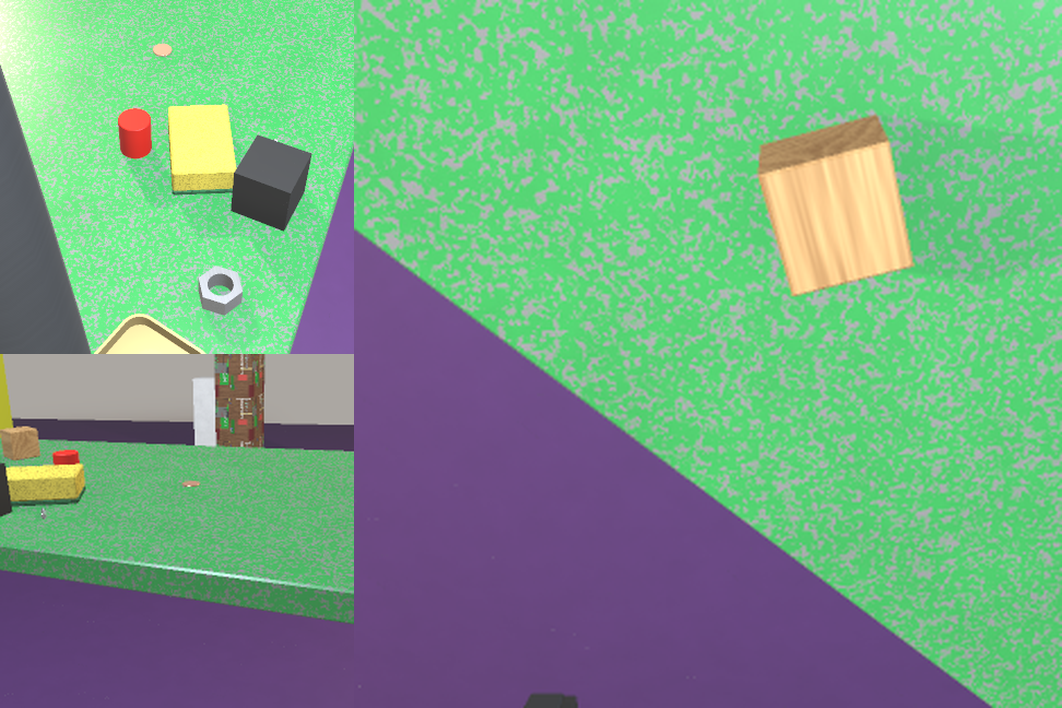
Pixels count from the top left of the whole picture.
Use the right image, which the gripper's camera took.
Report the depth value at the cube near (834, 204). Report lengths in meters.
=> 0.32
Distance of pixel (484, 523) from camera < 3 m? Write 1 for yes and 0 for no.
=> 1
